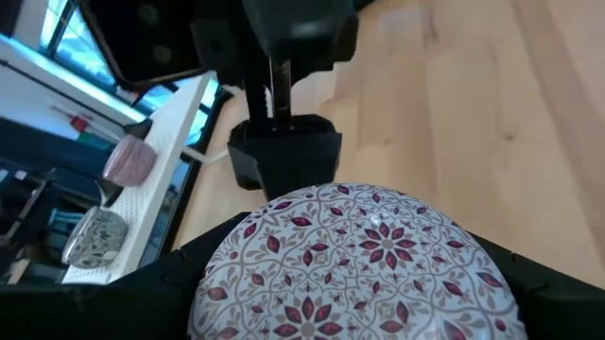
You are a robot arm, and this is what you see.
**Question:** In this picture, how far from the camera is the point at (x=241, y=94)?
[a] 48.4 in
[b] 29.4 in
[c] 79.7 in
**Answer:** [b]

**Question:** In this picture, how far from the camera is the point at (x=60, y=110)?
[a] 348.0 in
[b] 167.4 in
**Answer:** [b]

**Question:** In this picture, how far from the camera is the point at (x=66, y=202)?
[a] 125.0 in
[b] 74.7 in
[c] 44.7 in
**Answer:** [a]

**Question:** In this picture, how far from the camera is the point at (x=577, y=261)?
[a] 13.6 in
[b] 7.6 in
[c] 4.2 in
[d] 2.4 in
**Answer:** [b]

